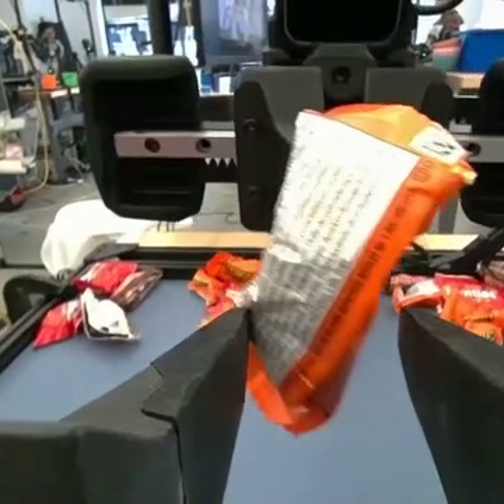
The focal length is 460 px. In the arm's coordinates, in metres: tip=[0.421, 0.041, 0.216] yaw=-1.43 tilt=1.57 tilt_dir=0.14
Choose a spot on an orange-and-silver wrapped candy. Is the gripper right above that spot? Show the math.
Orange-and-silver wrapped candy: pixel (349, 252)
Spot straight below the gripper: (324, 335)
Gap right in the picture ≈ 0.004 m
Gap up in the picture ≈ -0.009 m (as if seen from straight overhead; perspective puts the point's pixel above the landing spot)
Picture right, in the arm's axes = (cos(yaw), sin(yaw)) = (cos(-1.43), sin(-1.43)) = (0.140, -0.990)
Picture up, in the arm's axes = (-sin(yaw), cos(yaw)) = (0.990, 0.140)
Move = gap right × picture right + gap up × picture up = 0.004 × (0.140, -0.990) + (-0.009) × (0.990, 0.140) = (-0.008, -0.005) m
New position = tip + move = (0.421, 0.041) + (-0.008, -0.005) = (0.413, 0.036) m
Distance to move = √((-0.008)² + (-0.005)²) = 0.009 m
Lined up (within 0.02 m)? 0.009 < 0.02, so yes
